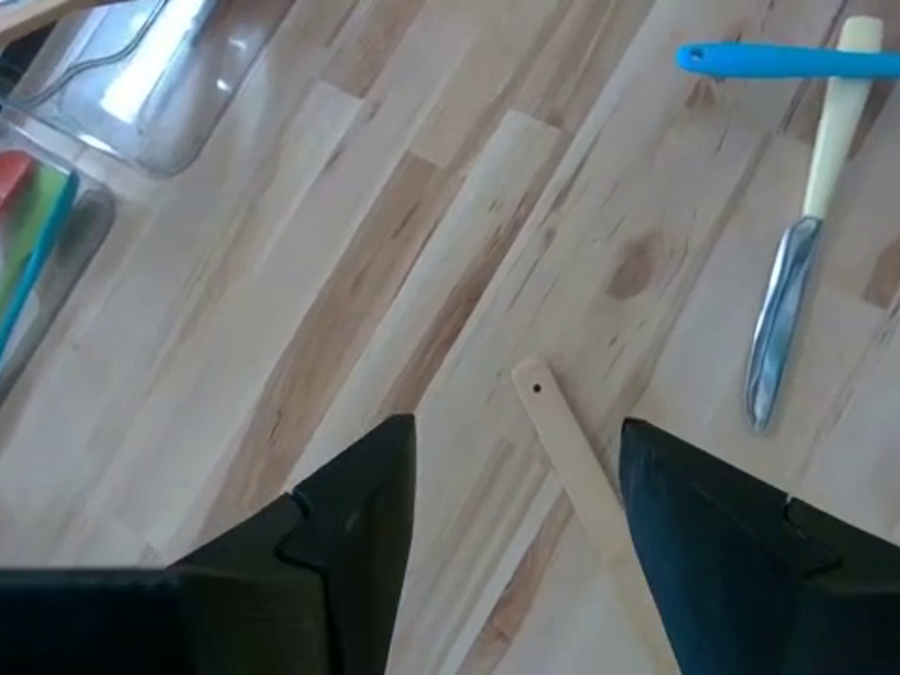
### Suppose the small knife seen at (784, 308) is to be moved into the wooden fork seen at (589, 482)'s column of the photo. Is the needed shift toward the right?
no

### Quick one: tapping the wooden fork seen at (589, 482) to move it farther from the blue spatula seen at (876, 64). right or left side, as seen in the image?
right

### Suppose the small knife seen at (784, 308) gets nudged to the right in the picture; would it end up more centred?
no

